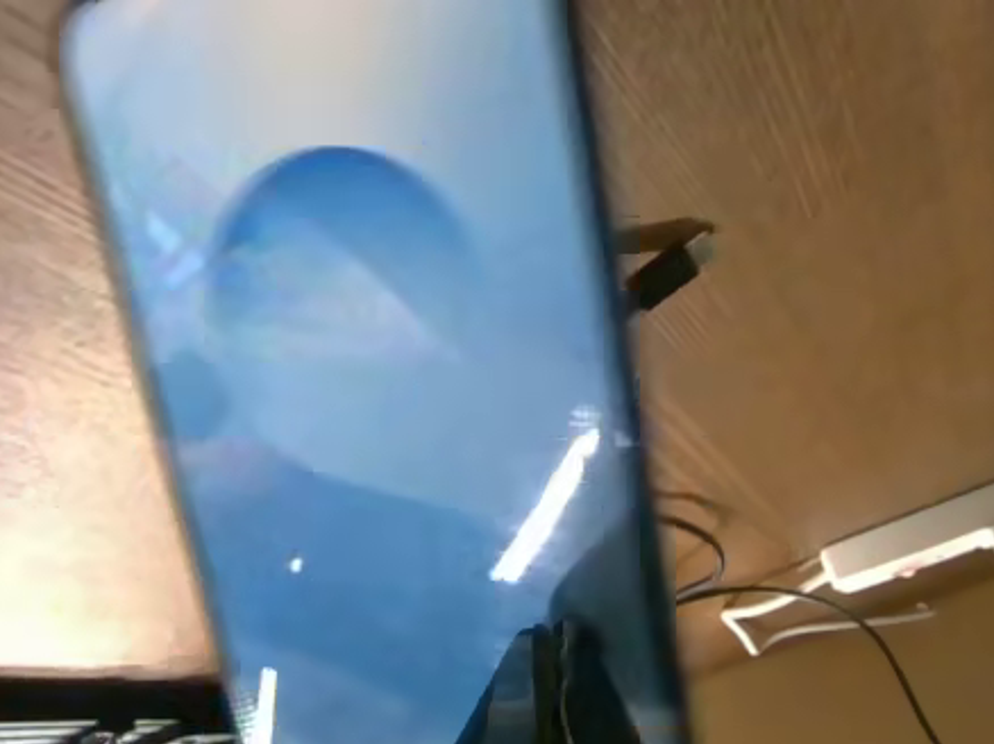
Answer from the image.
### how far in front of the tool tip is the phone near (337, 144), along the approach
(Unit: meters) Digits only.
0.066

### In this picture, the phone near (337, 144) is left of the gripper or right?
left

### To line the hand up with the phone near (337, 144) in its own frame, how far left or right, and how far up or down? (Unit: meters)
0.040 left / 0.057 up

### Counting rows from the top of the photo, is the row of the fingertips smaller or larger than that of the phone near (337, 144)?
larger

